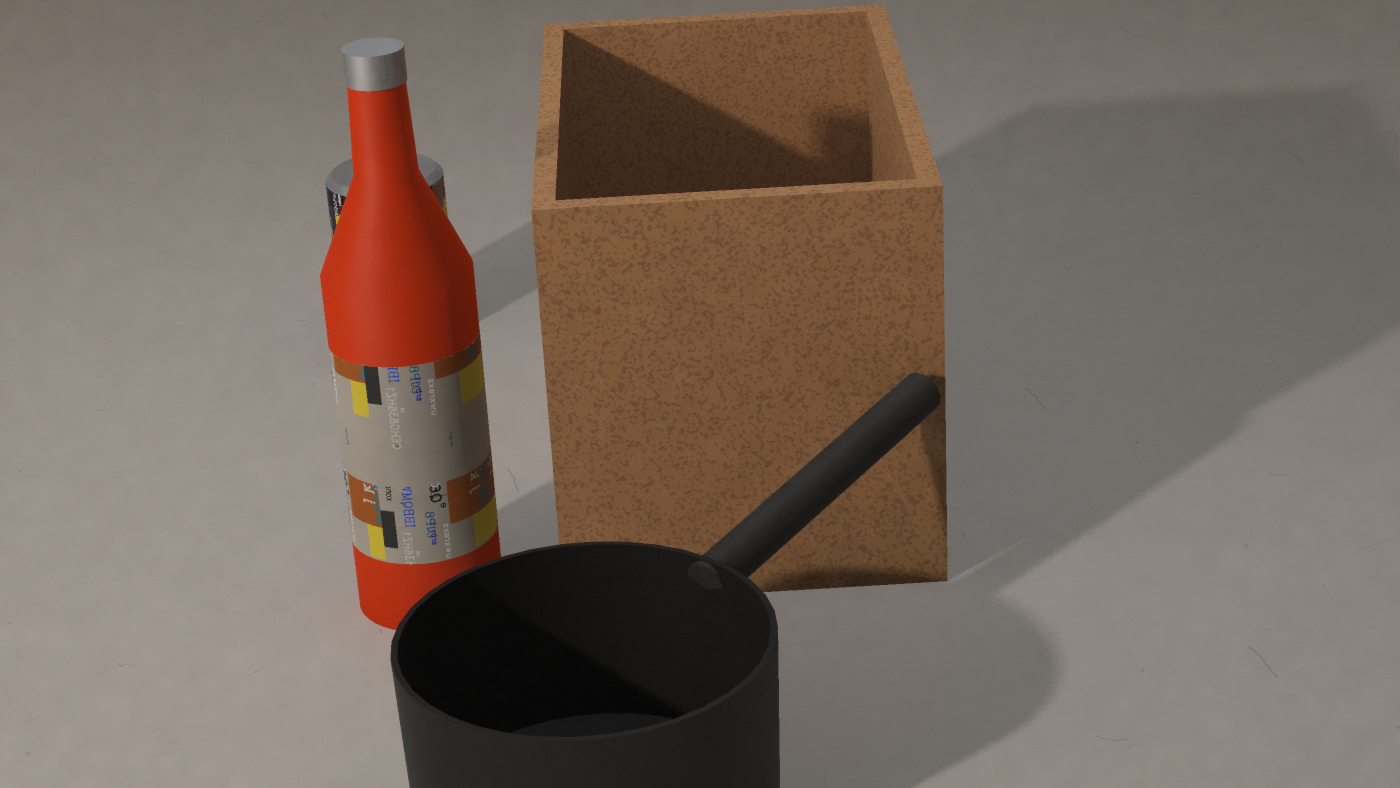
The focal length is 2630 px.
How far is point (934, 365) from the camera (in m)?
1.318
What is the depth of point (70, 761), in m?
1.257
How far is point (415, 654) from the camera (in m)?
1.183
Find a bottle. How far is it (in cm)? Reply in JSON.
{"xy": [404, 358], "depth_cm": 128.5}
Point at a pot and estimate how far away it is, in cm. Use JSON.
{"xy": [620, 648], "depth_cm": 124.9}
